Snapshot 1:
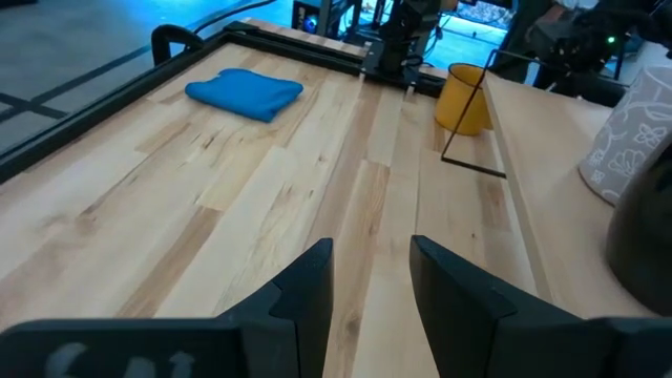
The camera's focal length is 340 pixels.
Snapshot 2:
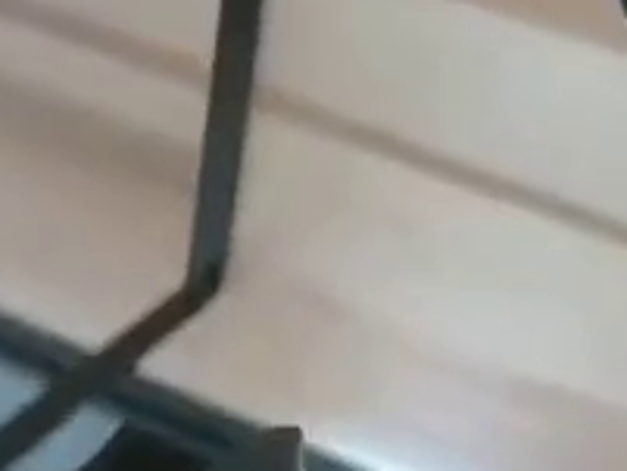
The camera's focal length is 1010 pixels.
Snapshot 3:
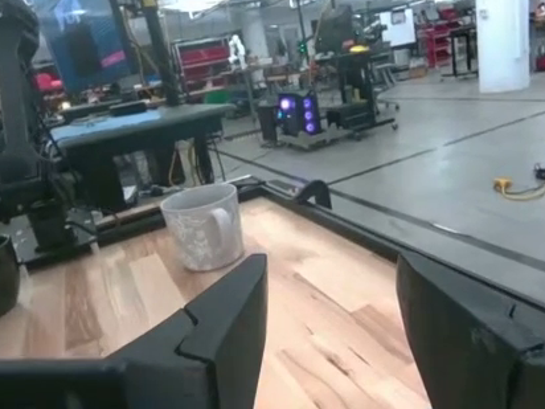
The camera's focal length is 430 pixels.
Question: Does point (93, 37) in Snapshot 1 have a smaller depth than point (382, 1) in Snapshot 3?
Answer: yes

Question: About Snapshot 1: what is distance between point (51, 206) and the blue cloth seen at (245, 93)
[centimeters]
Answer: 31.4

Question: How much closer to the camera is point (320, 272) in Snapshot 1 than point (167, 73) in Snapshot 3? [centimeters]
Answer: 150.6

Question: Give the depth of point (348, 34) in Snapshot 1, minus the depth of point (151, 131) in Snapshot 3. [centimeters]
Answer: 187.8

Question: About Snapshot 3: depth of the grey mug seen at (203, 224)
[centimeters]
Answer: 54.4

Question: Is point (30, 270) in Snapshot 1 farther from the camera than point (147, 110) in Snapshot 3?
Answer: no

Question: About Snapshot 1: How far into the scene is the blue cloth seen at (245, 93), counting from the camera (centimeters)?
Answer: 56.5

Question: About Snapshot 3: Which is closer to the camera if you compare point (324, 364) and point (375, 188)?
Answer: point (324, 364)

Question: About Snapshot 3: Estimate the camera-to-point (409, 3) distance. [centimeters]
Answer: 540.6

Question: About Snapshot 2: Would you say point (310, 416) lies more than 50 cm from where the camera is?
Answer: no

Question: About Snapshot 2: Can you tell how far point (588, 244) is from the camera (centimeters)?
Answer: 24.2

